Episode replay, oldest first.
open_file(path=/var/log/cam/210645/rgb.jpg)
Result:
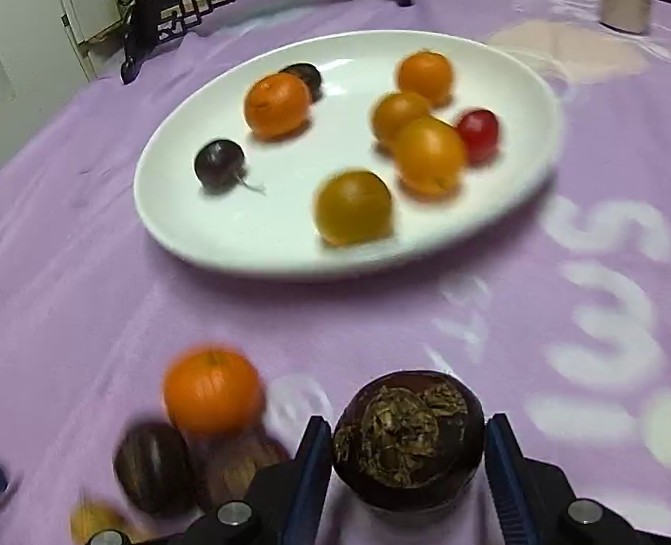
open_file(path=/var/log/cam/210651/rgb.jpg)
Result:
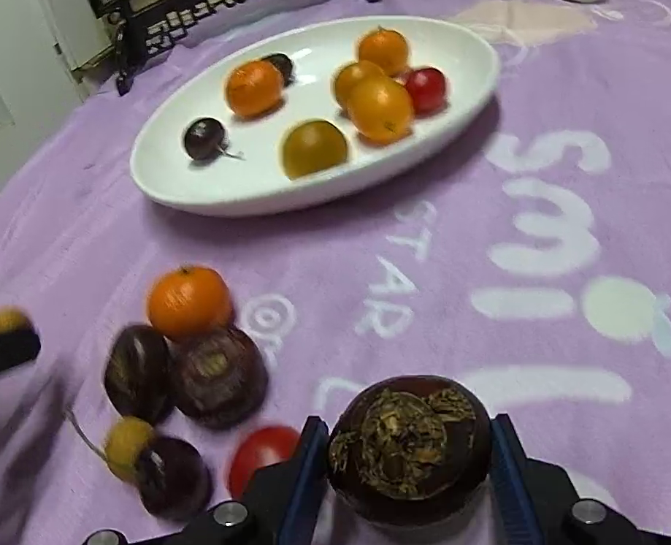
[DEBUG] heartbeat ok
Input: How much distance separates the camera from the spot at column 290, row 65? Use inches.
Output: 14
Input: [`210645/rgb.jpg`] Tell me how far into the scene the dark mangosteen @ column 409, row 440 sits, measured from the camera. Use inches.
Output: 4
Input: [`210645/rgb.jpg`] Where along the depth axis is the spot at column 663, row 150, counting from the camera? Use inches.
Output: 9
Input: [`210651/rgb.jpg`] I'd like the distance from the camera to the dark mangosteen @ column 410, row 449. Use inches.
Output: 4
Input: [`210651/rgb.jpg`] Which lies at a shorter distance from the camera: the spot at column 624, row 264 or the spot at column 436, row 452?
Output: spot at column 436, row 452
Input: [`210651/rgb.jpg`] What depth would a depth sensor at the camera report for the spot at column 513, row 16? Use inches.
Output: 15
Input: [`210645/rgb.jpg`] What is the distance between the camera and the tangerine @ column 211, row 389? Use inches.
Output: 6
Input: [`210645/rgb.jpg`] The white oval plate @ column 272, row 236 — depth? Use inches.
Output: 9
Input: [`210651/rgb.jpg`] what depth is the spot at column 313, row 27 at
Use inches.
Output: 14
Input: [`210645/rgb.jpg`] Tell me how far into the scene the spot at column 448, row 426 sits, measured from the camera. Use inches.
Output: 4
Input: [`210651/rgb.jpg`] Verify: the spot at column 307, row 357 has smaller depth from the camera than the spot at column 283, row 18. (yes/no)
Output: yes
